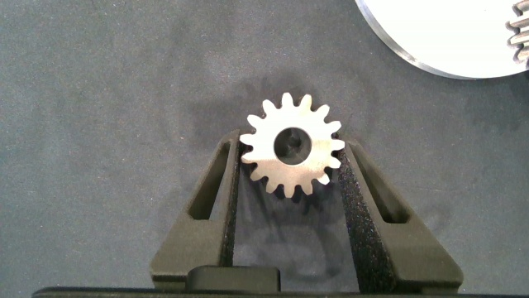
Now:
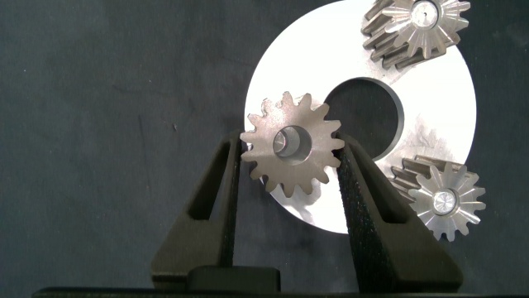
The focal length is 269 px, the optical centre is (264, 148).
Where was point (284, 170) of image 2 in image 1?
moved
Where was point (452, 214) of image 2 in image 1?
out of view
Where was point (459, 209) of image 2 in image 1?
out of view
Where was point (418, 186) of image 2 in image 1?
out of view
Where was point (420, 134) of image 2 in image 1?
out of view
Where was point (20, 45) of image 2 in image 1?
out of view
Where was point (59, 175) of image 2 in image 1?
out of view
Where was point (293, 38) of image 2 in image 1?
out of view
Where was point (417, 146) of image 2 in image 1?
out of view
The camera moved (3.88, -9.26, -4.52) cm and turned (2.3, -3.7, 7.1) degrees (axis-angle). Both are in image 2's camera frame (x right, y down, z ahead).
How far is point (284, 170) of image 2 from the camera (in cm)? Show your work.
Match in image 1: it moved, so can't triangulate
Depth by eye ≈ 10.3 cm
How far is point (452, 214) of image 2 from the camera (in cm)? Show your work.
Match in image 1: out of view, so can't triangulate
Depth by eye ≈ 13.5 cm
